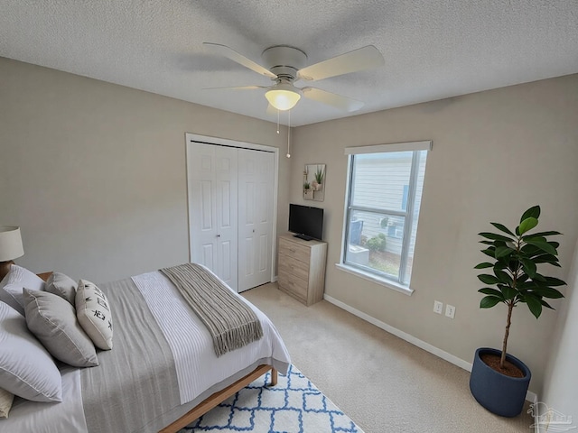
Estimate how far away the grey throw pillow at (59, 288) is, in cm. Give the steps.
Opposite edges: (45, 281), (75, 299)
Physical size ≈ 21.8 cm
Size in pixels = √((75 - 45)² + (299 - 281)²) = 35 px
Focal length ≈ 240 px
Distance from the camera = focal length · physical size / size in pixels = 240 · 21.8 / 35 = 149.5 cm
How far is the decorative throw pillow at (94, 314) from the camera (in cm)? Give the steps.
Opposite edges: (88, 280), (99, 349)
Physical size ≈ 38.7 cm
Size in pixels = √((99 - 88)² + (349 - 280)²) = 70 px
Distance from the camera = focal length · physical size / size in pixels = 240 · 38.7 / 70 = 132.7 cm
